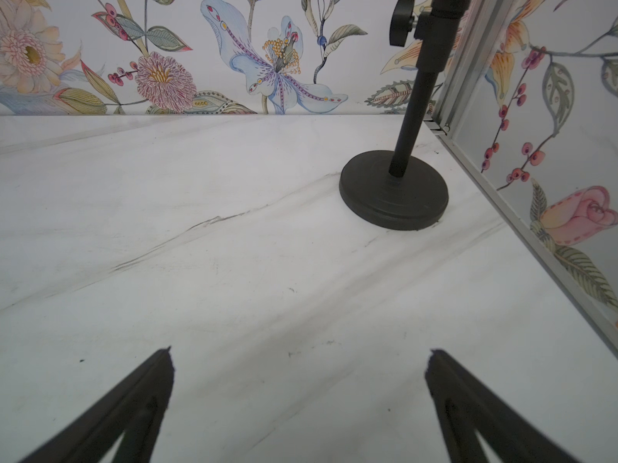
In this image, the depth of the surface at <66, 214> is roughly 23.8 centimeters.
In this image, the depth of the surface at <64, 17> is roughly 32.7 centimeters.
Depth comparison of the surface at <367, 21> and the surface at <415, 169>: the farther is the surface at <367, 21>.
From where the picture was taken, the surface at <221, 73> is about 39.3 centimeters away.
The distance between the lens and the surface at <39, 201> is 24.8 centimeters.
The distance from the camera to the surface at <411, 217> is 24.7 centimeters.
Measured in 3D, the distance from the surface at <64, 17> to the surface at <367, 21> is 41.8 centimeters.
